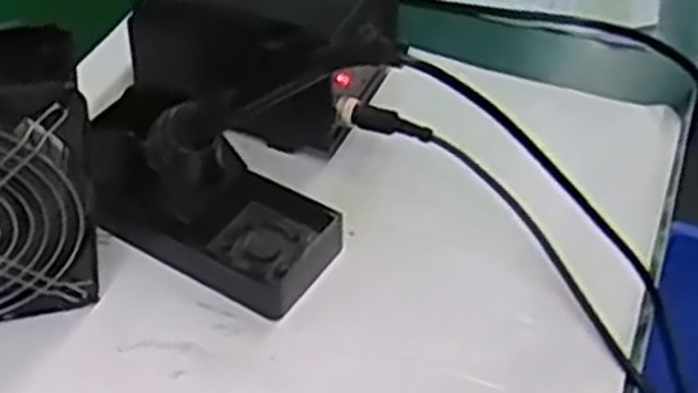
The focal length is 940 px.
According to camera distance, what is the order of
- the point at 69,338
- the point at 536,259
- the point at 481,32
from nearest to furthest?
the point at 69,338
the point at 536,259
the point at 481,32

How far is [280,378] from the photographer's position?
47.0cm

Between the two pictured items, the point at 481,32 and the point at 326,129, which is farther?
the point at 481,32

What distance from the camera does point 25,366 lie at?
0.455 m

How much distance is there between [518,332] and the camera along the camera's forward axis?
508 millimetres

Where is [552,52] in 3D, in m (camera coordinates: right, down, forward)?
(0.134, -0.097, 0.656)

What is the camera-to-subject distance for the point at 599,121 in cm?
65.7

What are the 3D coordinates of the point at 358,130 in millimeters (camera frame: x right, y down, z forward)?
(5, -40, 571)

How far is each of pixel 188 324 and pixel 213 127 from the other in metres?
0.104

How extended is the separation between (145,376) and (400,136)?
0.210 m

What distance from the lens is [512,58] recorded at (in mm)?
654

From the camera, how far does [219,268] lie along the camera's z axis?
1.613 ft

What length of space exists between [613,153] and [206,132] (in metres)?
0.315

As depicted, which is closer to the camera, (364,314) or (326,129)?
(364,314)

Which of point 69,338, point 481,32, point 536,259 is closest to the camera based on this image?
point 69,338

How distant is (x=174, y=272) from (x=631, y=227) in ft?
1.183

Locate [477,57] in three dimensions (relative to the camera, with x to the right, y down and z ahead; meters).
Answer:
(0.086, -0.095, 0.657)

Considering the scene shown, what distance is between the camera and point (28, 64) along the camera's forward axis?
16.80 inches

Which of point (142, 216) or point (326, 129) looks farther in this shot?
point (326, 129)

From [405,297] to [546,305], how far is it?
0.245ft

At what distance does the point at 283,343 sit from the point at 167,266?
81mm

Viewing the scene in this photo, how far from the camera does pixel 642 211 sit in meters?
0.700

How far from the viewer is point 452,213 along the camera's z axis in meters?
0.559
